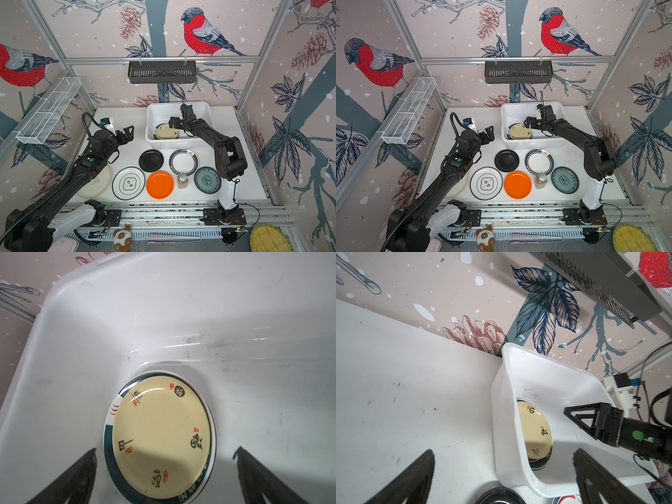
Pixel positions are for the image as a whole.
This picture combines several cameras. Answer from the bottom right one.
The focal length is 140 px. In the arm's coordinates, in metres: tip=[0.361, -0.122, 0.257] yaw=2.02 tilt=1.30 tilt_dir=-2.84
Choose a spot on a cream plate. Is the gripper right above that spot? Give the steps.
Cream plate: pixel (536, 426)
Going straight down, the gripper lands at: (436, 502)
Error right in the picture ≈ 0.232 m
Error up in the picture ≈ 0.173 m
Picture right, in the arm's axes = (cos(yaw), sin(yaw)) = (cos(2.02), sin(2.02)) = (-0.434, 0.901)
Picture up, in the arm's axes = (-sin(yaw), cos(yaw)) = (-0.901, -0.434)
Move = error right · picture right + error up · picture up = 0.232 · (-0.434, 0.901) + 0.173 · (-0.901, -0.434) = (-0.257, 0.134) m
New position = tip + move = (0.361, -0.122) + (-0.257, 0.134) = (0.104, 0.012) m
Distance to move = √((-0.257)² + 0.134²) = 0.290 m
Lined up (within 0.02 m)? 0.290 ≥ 0.02, so no
